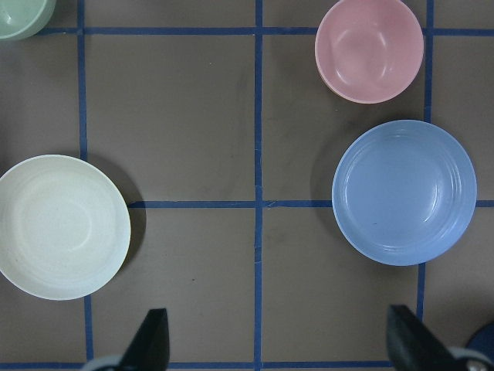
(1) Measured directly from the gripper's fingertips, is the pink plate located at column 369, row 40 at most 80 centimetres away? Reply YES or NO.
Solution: YES
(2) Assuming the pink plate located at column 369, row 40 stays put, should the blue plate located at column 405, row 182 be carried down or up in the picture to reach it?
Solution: up
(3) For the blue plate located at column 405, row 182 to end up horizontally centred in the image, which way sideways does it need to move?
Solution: left
